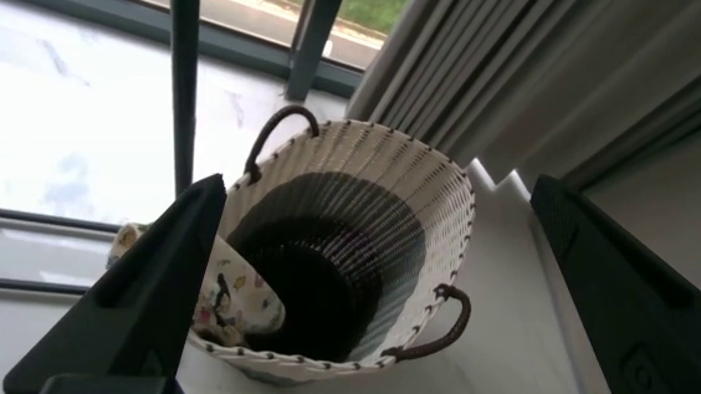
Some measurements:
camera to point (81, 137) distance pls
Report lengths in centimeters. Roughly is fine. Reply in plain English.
The z-distance from the camera to point (81, 137) is 94 centimeters.
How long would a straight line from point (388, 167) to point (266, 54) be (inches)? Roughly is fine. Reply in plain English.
A straight line from point (388, 167) to point (266, 54) would be 26 inches long.
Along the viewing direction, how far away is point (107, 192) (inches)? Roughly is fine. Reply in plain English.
Along the camera's viewing axis, point (107, 192) is 36 inches out.
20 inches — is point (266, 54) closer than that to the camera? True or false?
False.
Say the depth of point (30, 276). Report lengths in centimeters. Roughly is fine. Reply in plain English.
The distance from the camera to point (30, 276) is 77 centimeters.
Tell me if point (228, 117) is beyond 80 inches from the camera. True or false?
False.
